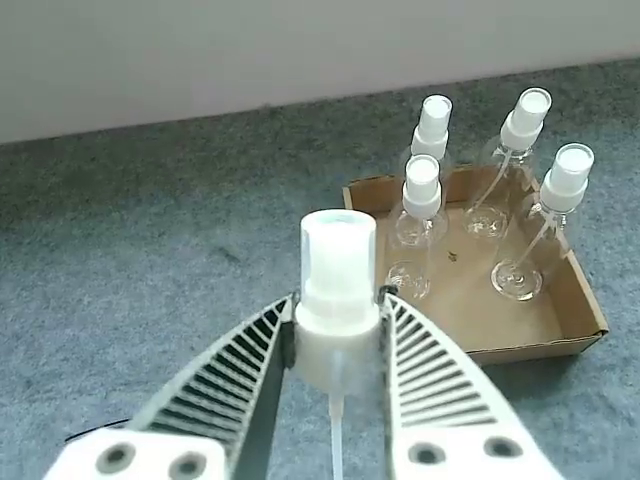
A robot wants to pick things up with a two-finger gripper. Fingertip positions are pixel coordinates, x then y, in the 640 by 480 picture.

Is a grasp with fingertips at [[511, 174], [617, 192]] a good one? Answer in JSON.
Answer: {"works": true}

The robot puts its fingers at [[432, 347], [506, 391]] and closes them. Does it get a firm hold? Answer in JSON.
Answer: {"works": false, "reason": "slips"}

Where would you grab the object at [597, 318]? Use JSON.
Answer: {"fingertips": [[503, 184], [621, 214]]}

